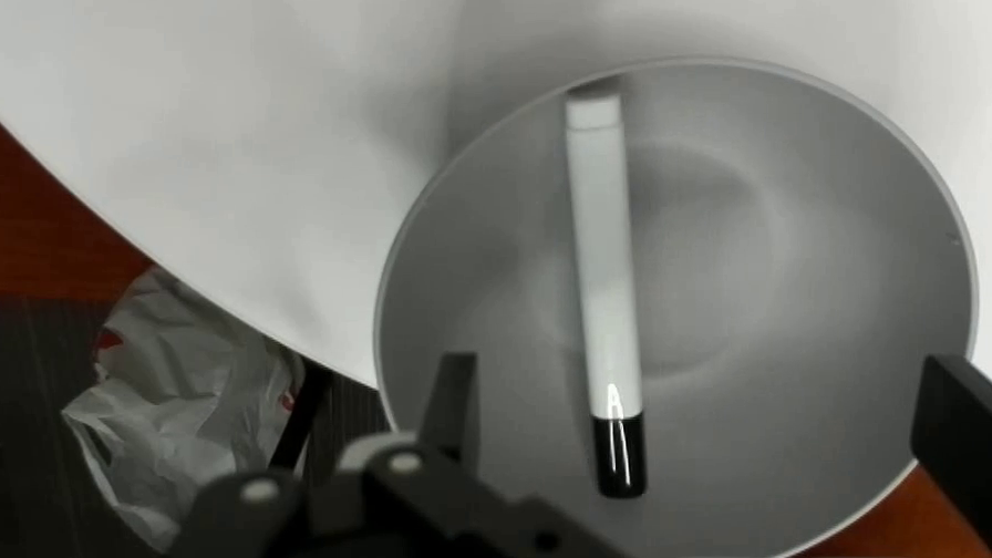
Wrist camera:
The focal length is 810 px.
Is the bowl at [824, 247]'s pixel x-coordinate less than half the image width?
no
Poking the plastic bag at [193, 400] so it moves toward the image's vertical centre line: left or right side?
left
